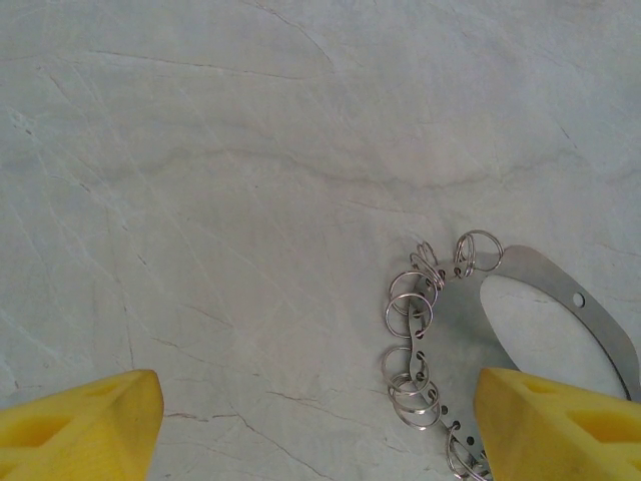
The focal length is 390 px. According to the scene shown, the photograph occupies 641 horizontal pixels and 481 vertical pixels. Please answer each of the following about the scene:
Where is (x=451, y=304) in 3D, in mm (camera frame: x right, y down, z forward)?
(70, 32, 202)

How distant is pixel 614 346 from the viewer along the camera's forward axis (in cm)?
22.7

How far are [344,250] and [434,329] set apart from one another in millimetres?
61

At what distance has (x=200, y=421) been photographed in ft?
0.520

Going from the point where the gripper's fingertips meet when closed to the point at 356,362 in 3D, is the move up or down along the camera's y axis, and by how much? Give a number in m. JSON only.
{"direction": "down", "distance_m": 0.021}

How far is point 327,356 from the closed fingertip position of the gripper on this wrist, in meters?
0.088

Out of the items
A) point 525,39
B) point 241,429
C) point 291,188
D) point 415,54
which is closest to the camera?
point 241,429

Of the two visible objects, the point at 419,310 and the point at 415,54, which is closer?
the point at 419,310

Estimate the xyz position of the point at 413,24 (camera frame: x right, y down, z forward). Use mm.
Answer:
(60, -132, 237)

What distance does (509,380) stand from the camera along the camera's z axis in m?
0.081

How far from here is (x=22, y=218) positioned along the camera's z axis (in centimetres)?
15.6

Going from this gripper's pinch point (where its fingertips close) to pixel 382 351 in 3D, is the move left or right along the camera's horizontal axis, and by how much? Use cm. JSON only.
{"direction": "right", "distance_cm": 3.1}

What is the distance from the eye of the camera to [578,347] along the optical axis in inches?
8.65

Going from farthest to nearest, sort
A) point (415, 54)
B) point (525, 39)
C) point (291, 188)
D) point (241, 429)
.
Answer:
point (525, 39) > point (415, 54) > point (291, 188) > point (241, 429)

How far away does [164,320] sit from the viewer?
0.163 metres

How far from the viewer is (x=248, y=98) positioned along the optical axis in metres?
0.195

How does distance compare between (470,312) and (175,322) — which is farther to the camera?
(470,312)

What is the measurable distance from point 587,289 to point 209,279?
21.6cm

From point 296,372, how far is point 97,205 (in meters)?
0.111

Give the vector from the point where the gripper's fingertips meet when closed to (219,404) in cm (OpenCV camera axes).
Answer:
(-4.0, 3.2, 6.9)

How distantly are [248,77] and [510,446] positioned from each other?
187 mm

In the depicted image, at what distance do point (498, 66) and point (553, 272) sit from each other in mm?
133

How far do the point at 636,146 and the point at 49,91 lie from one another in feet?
1.161

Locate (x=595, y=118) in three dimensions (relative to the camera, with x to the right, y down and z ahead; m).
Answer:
(0.191, -0.084, 0.265)

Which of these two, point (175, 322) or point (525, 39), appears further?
point (525, 39)

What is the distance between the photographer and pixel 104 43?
0.180m

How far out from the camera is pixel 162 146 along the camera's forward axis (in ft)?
0.584
